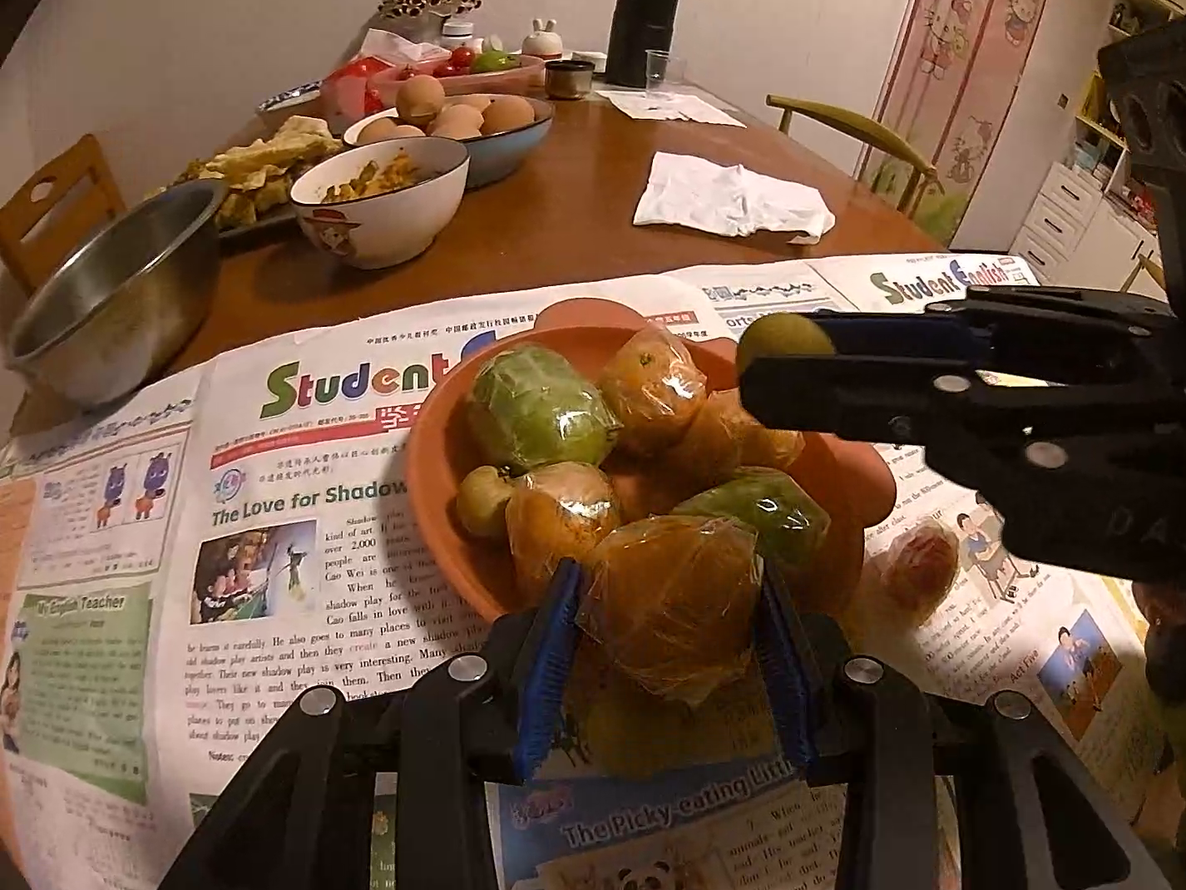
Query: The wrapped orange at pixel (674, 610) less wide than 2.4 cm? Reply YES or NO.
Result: NO.
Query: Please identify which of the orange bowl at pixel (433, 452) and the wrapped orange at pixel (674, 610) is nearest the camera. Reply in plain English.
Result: Of the orange bowl at pixel (433, 452) and the wrapped orange at pixel (674, 610), nearest the camera position is the wrapped orange.
